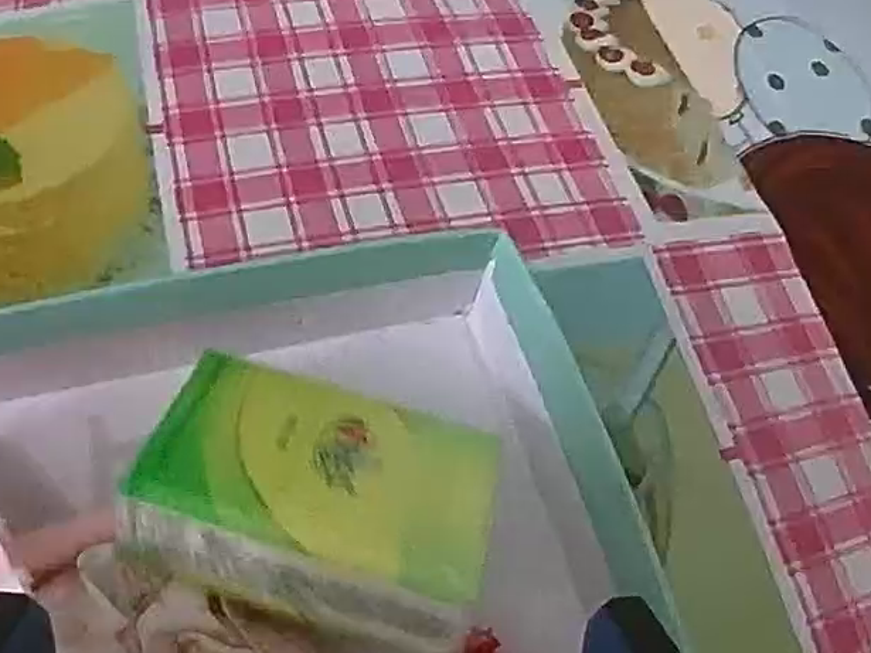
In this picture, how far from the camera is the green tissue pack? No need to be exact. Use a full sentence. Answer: The camera is separated from the green tissue pack by 15 cm.
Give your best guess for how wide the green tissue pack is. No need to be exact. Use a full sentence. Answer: The physical width of the green tissue pack comes out to 4 cm.
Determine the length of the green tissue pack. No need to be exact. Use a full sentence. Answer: In the real world, the longest dimension of the green tissue pack is about 7 cm.
